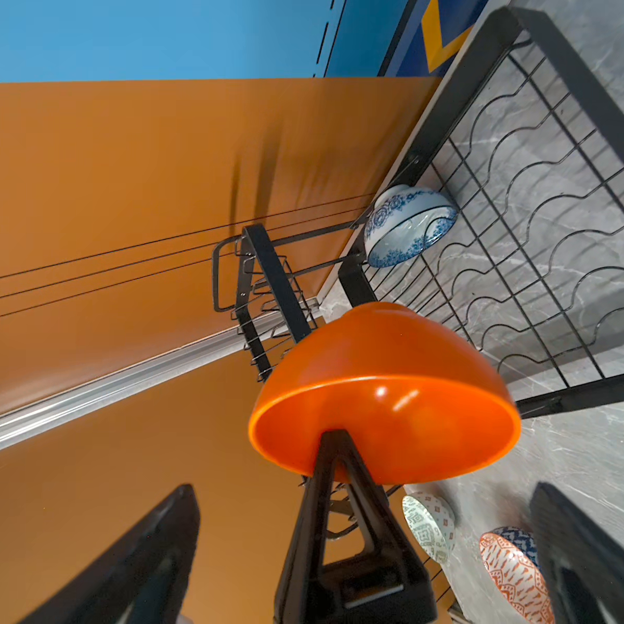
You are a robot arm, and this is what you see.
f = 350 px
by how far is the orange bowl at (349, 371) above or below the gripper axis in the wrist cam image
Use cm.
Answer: Up: 0.9 cm
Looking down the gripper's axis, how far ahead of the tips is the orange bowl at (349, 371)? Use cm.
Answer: Around 4.2 cm
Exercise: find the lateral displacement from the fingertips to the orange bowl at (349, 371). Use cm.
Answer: Left: 0.4 cm
